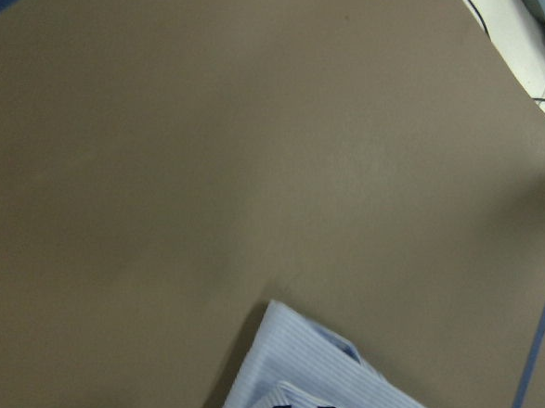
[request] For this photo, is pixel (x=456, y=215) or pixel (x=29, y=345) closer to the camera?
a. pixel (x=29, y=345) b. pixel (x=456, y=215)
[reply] a
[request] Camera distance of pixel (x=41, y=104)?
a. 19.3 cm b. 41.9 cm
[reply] a
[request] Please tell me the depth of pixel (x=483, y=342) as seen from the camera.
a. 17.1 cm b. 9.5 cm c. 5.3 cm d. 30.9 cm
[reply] d
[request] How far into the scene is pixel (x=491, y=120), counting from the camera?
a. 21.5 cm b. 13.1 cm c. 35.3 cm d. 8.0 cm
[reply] c
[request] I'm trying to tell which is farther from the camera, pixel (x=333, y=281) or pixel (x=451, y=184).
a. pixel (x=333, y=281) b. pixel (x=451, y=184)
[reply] b
